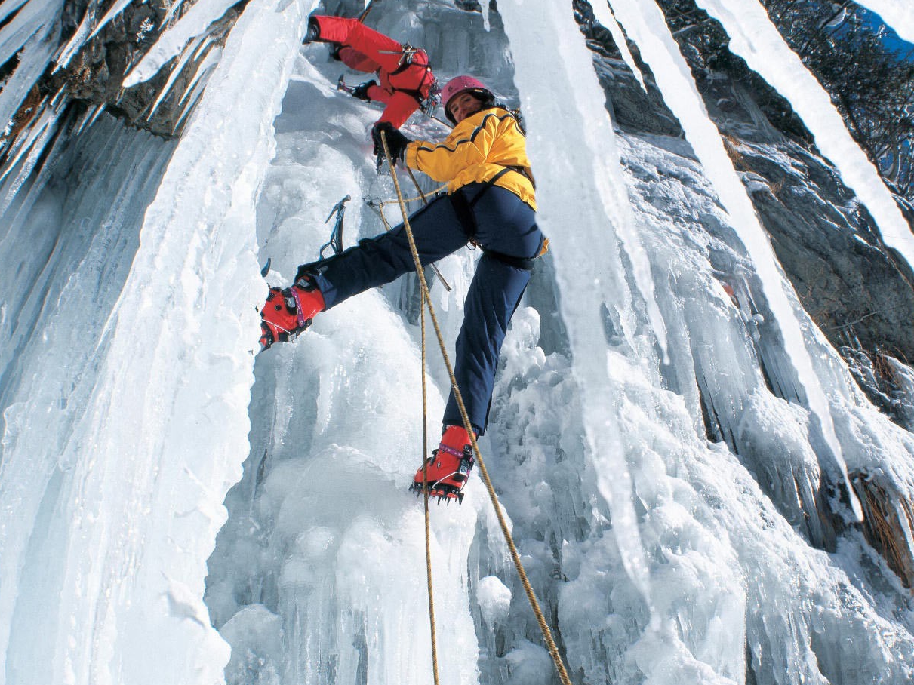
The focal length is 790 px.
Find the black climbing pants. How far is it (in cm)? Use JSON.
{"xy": [486, 287], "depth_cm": 313.5}
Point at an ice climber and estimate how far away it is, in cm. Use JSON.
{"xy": [441, 232], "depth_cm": 317.3}
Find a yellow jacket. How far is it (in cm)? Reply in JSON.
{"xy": [479, 154], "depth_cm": 316.8}
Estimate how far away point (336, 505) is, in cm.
269.0
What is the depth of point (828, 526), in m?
3.889
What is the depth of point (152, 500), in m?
1.728
